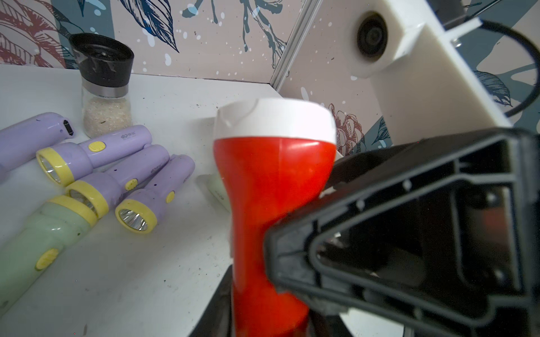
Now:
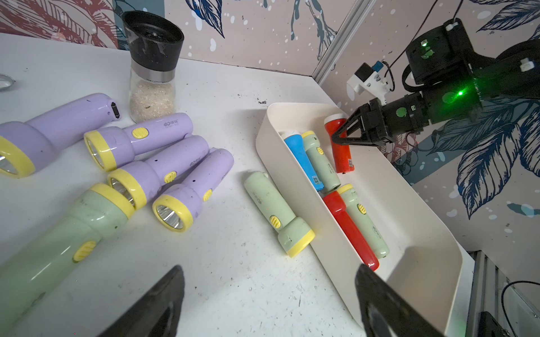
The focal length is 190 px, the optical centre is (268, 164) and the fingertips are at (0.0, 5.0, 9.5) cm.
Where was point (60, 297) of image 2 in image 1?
[26, 306]
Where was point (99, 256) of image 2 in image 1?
[63, 263]
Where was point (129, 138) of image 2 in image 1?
[85, 152]
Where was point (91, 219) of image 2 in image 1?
[52, 228]
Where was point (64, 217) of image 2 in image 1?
[23, 229]
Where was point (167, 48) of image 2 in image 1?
[118, 66]
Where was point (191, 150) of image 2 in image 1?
[151, 158]
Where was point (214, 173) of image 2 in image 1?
[175, 176]
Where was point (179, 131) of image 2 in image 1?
[137, 142]
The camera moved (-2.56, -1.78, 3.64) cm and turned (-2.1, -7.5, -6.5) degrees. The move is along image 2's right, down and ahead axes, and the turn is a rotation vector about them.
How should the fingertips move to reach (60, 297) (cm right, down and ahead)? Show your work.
In image 1: (26, 306)
Lens distortion: small
With the camera's turn undone = (26, 306) rotated by (2.1, 7.5, 6.5) degrees = (75, 255)
Shift in y = 255 - 297 = -42 px
Pixels from centre = 255 - 164 = 91 px
Depth = (focal length · move down - pixels from centre · move ahead) / shift = (190 · (-1.78) - 91 · 3.64) / (-42) = (-338.2 - 331.24) / (-42) = -669.44 / (-42) = 15.9 cm
Right of the camera ≈ -17.5 cm
Down from the camera ≈ 10.5 cm
Offset = (right, down, depth) - fingertips = (-17.5, 10.5, 15.9) - (0.0, 5.0, 9.5) = (-17.5, 5.5, 6.4) cm
Between the fingers? no
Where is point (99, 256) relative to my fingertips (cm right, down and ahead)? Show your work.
In image 1: (63, 263)
Lens distortion: small
With the camera's turn undone = (63, 263) rotated by (2.1, 7.5, 6.5) degrees = (105, 224)
Shift in y = 224 - 256 = -32 px
Pixels from centre = 224 - 164 = 60 px
Depth = (focal length · move down - pixels from centre · move ahead) / shift = (190 · (-1.78) - 60 · 3.64) / (-32) = (-338.2 - 218.4) / (-32) = -556.6 / (-32) = 17.4 cm
Right of the camera ≈ -15.6 cm
Down from the camera ≈ 7.9 cm
Offset = (right, down, depth) - fingertips = (-15.6, 7.9, 17.4) - (0.0, 5.0, 9.5) = (-15.6, 2.9, 7.9) cm
Between the fingers? no
